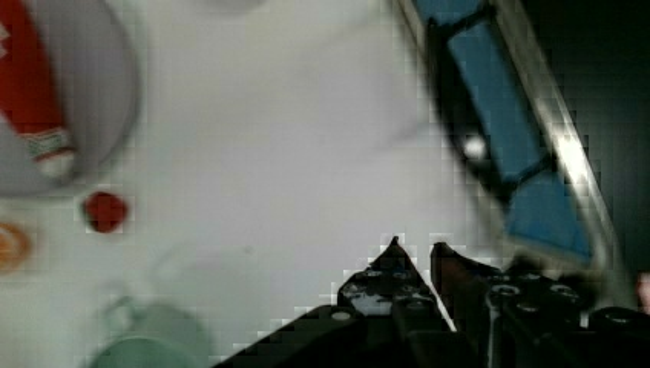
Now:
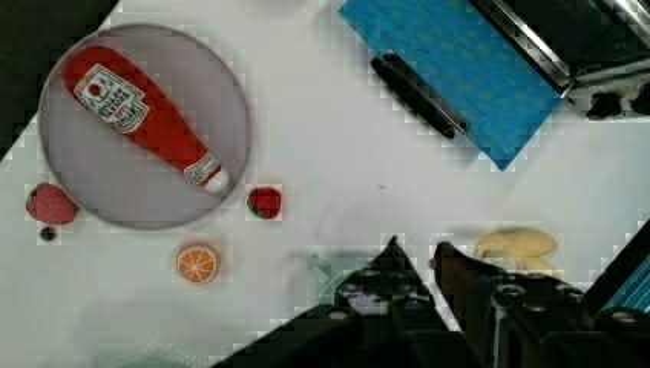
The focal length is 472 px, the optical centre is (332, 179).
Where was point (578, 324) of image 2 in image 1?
on the gripper
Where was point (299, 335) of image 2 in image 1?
on the gripper
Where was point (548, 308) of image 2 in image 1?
on the gripper
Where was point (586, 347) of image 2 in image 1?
on the gripper
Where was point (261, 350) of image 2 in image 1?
on the gripper
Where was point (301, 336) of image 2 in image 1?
on the gripper
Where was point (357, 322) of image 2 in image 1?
on the gripper
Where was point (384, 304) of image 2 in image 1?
on the gripper
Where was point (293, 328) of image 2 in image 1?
on the gripper
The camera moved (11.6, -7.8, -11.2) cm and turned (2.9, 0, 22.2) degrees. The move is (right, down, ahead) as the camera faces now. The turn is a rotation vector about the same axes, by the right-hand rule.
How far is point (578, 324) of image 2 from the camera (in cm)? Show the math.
In image 1: it moves with the camera, so can't triangulate
Depth ~ 10.2 cm
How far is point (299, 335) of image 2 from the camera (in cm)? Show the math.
In image 1: it moves with the camera, so can't triangulate
Depth ~ 10.7 cm
